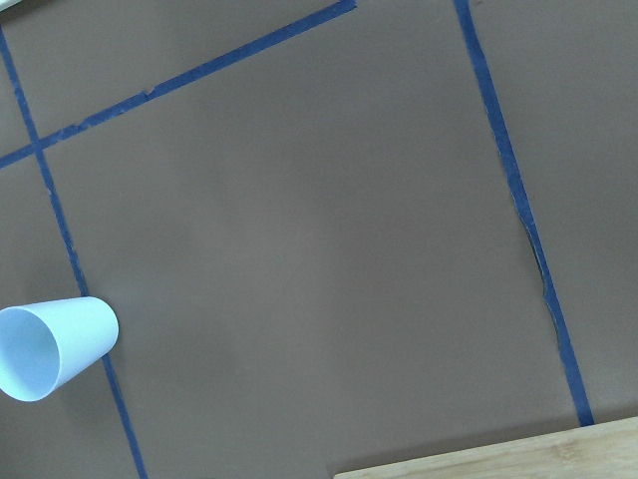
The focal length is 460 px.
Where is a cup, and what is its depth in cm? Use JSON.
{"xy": [50, 351], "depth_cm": 42.5}
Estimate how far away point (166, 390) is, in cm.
42.9
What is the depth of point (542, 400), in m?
0.35
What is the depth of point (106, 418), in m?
0.45
